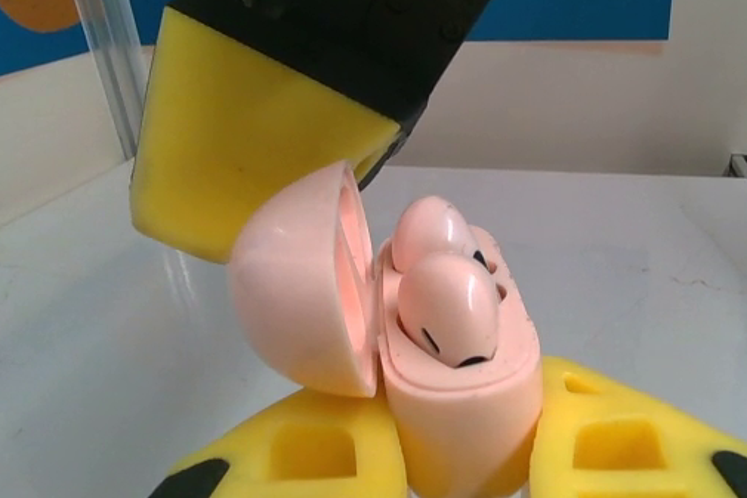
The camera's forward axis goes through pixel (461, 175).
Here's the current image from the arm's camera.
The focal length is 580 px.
Tell me the x, y and z of the seated earbud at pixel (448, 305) as seen from the camera, in centimeters, with x right, y down, z forward.
[-0.2, 1.5, 7.0]
